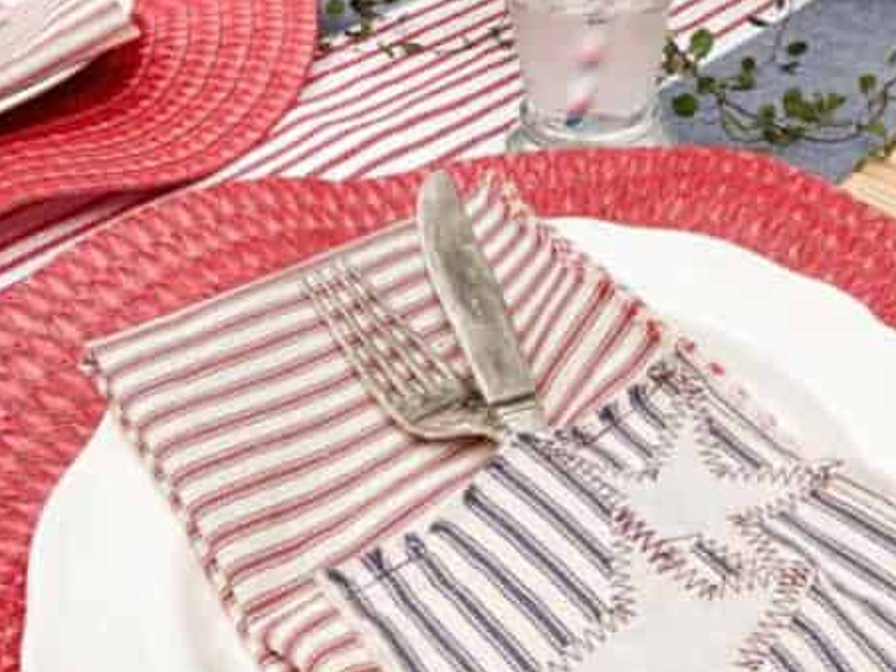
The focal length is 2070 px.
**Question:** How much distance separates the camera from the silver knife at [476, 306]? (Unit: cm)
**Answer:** Approx. 65.3 centimeters

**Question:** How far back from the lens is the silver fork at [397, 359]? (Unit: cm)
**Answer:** Approx. 63.2 centimeters

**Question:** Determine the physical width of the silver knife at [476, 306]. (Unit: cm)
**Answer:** Approx. 1.8 centimeters

